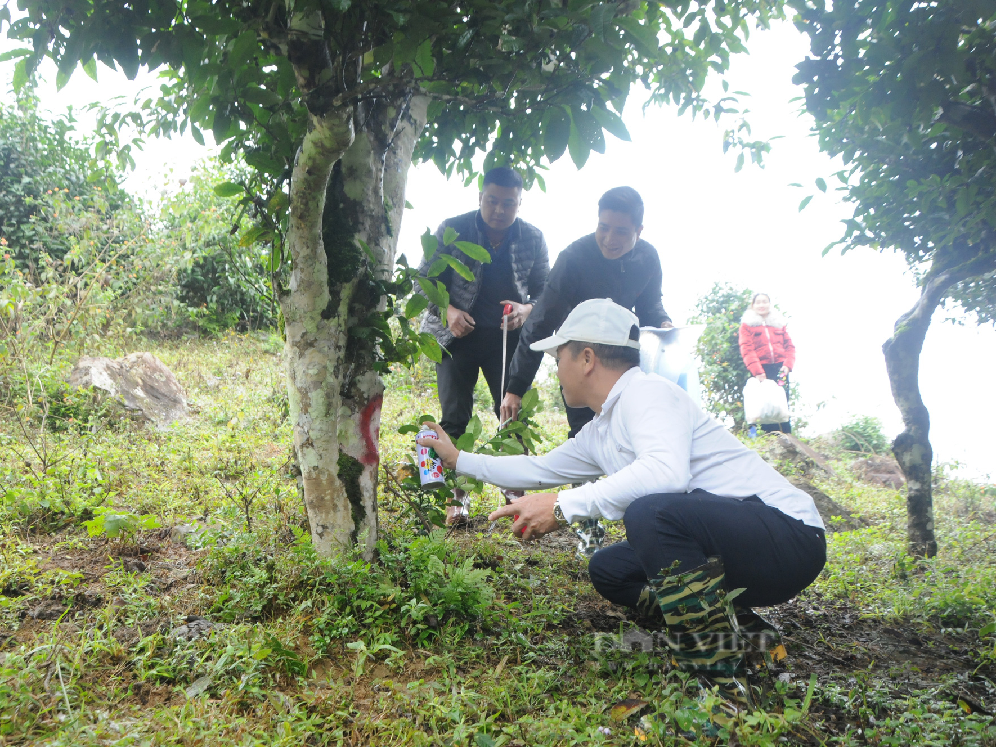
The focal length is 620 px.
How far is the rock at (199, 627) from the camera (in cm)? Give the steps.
Edges: (170, 634), (223, 625)
True size ≈ 17.7 cm
Size in pixels = √((223 - 170)² + (634 - 625)²) = 54 px
Distance from the camera = focal length × true size / size in pixels = 620 × 17.7 / 54 = 203.2 cm
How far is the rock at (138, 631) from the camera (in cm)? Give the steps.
Edges: (114, 637), (170, 622)
True size ≈ 18.9 cm
Size in pixels = √((170 - 114)² + (637 - 622)²) = 58 px
Distance from the camera = focal length × true size / size in pixels = 620 × 18.9 / 58 = 202.0 cm
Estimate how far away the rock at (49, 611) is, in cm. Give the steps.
Edges: (26, 610), (66, 610)
True size ≈ 13.9 cm
Size in pixels = 66 - 26 = 40 px
Distance from the camera = focal length × true size / size in pixels = 620 × 13.9 / 40 = 215.4 cm
